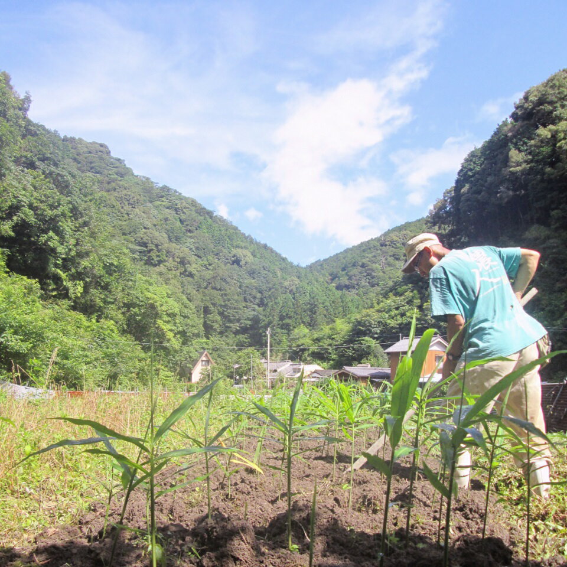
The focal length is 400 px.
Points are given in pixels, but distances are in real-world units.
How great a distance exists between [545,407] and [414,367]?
16.1 ft

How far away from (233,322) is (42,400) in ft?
207

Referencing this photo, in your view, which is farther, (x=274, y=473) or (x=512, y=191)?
(x=512, y=191)

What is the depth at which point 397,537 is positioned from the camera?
1.13 meters

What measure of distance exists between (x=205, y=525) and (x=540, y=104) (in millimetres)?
29085

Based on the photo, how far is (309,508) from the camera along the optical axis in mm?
1286

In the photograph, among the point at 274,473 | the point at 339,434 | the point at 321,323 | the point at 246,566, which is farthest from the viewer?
the point at 321,323

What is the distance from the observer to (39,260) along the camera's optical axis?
23984 millimetres

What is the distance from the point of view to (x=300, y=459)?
2.30 metres

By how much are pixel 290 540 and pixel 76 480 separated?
4.97ft

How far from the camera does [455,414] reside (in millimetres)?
961

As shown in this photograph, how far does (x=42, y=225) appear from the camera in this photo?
23844 mm

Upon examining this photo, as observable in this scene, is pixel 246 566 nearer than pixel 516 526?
Yes

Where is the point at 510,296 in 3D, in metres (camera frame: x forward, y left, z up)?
(2.05, -1.17, -0.07)

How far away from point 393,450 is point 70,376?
1650 centimetres

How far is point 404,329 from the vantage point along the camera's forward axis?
34.7 metres

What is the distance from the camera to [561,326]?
1623cm

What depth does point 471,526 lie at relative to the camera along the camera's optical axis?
122 cm

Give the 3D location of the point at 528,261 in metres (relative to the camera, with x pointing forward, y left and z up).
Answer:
(2.31, -1.42, 0.13)

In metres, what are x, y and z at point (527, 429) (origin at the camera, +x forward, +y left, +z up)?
(0.73, -0.45, -0.27)

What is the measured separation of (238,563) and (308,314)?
62.9m

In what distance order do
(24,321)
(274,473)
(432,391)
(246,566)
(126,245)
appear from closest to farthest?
1. (246,566)
2. (432,391)
3. (274,473)
4. (24,321)
5. (126,245)
